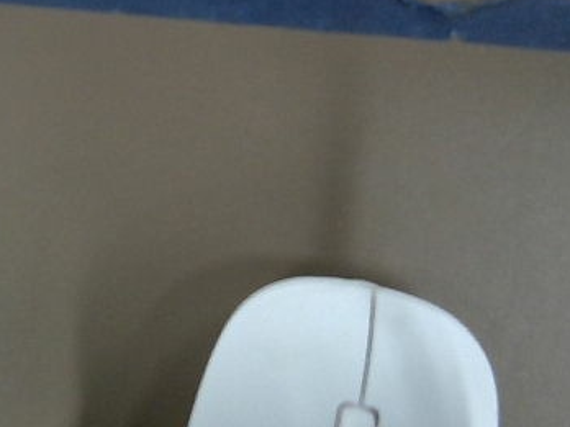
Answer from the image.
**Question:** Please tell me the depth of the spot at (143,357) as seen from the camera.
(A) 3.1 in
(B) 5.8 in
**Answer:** B

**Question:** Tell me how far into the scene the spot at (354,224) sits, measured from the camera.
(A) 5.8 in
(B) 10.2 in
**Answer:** A

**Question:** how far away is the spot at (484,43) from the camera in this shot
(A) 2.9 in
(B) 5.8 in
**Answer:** B

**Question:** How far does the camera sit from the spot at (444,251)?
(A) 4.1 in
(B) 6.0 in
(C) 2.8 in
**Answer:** B

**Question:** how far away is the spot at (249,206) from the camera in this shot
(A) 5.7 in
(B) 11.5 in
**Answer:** A

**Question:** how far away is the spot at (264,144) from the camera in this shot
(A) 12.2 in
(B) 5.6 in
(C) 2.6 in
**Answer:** B

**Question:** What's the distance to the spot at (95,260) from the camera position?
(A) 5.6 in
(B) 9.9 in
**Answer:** A

